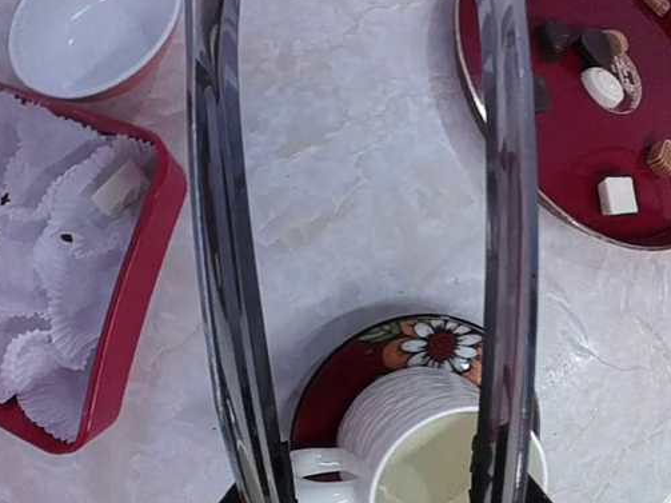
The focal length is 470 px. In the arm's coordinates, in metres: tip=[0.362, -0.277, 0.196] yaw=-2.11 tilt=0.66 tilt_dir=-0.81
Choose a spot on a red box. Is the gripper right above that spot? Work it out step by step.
Red box: pixel (163, 206)
Going straight down, the gripper lands at: (320, 369)
Error right in the picture ≈ -0.087 m
Error up in the picture ≈ 0.089 m
Picture right, in the arm's axes = (cos(yaw), sin(yaw)) = (cos(-2.11), sin(-2.11)) = (-0.513, -0.858)
Picture up, in the arm's axes = (-sin(yaw), cos(yaw)) = (0.858, -0.513)
Move = error right × picture right + error up × picture up = -0.087 × (-0.513, -0.858) + 0.089 × (0.858, -0.513) = (0.121, 0.029) m
Target = tip + move = (0.362, -0.277) + (0.121, 0.029) = (0.483, -0.248) m
Distance to move = √(0.121² + 0.029²) = 0.124 m
Lined up (within 0.02 m)? 0.124 ≥ 0.02, so no
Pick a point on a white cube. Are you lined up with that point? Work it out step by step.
White cube: pixel (616, 192)
Going straight down, the gripper lands at: (320, 369)
Error right in the picture ≈ 0.213 m
Error up in the picture ≈ 0.110 m
Picture right, in the arm's axes = (cos(yaw), sin(yaw)) = (cos(-2.11), sin(-2.11)) = (-0.513, -0.858)
Picture up, in the arm's axes = (-sin(yaw), cos(yaw)) = (0.858, -0.513)
Move = error right × picture right + error up × picture up = 0.213 × (-0.513, -0.858) + 0.110 × (0.858, -0.513) = (-0.015, -0.239) m
Target = tip + move = (0.362, -0.277) + (-0.015, -0.239) = (0.347, -0.516) m
Distance to move = √((-0.015)² + (-0.239)²) = 0.239 m
Lined up (within 0.02 m)? 0.239 ≥ 0.02, so no
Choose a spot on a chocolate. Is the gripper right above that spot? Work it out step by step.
Chocolate: pixel (554, 36)
Going straight down, the gripper lands at: (320, 369)
Error right in the picture ≈ 0.176 m
Error up in the picture ≈ 0.232 m
Picture right, in the arm's axes = (cos(yaw), sin(yaw)) = (cos(-2.11), sin(-2.11)) = (-0.513, -0.858)
Picture up, in the arm's axes = (-sin(yaw), cos(yaw)) = (0.858, -0.513)
Move = error right × picture right + error up × picture up = 0.176 × (-0.513, -0.858) + 0.232 × (0.858, -0.513) = (0.109, -0.270) m
Target = tip + move = (0.362, -0.277) + (0.109, -0.270) = (0.471, -0.547) m
Distance to move = √(0.109² + (-0.270)²) = 0.291 m
Lined up (within 0.02 m)? 0.291 ≥ 0.02, so no
